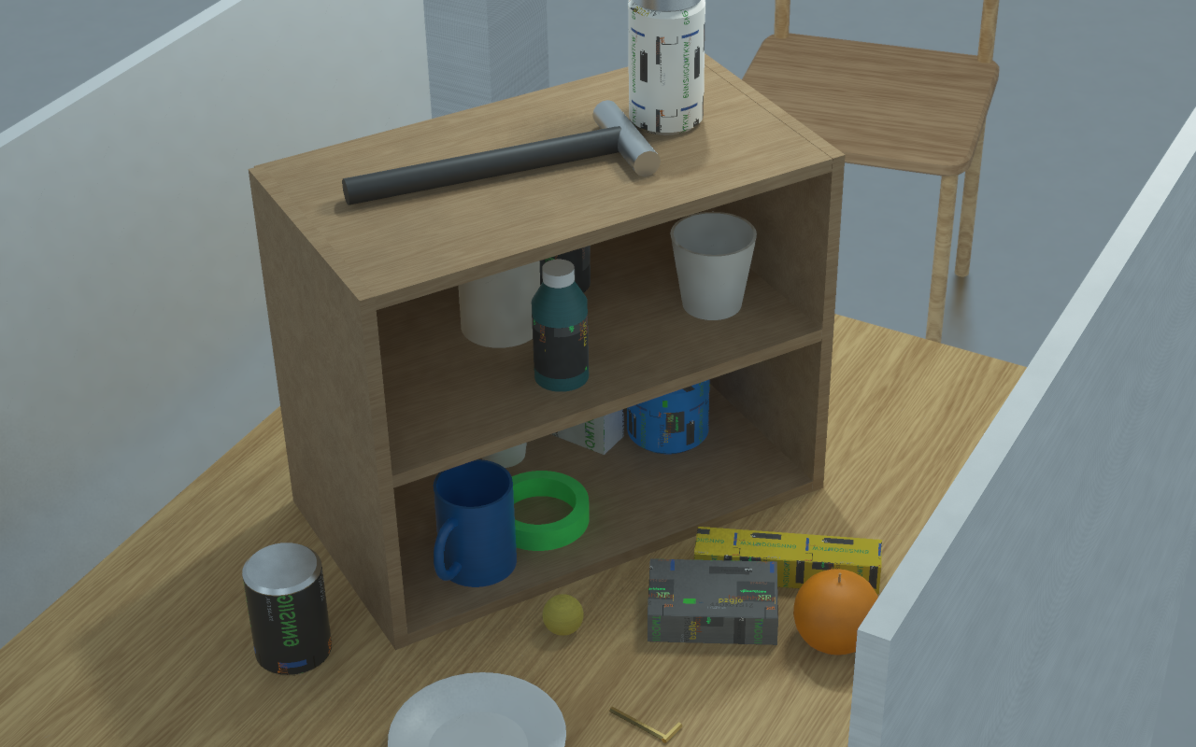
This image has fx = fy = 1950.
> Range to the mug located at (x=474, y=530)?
approximately 190 cm
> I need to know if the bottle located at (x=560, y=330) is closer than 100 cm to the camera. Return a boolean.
false
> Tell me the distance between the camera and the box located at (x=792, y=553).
approximately 194 cm
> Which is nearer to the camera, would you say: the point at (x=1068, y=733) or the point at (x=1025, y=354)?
the point at (x=1068, y=733)
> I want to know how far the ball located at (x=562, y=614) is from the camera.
approximately 188 cm
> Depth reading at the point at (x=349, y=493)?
approximately 187 cm
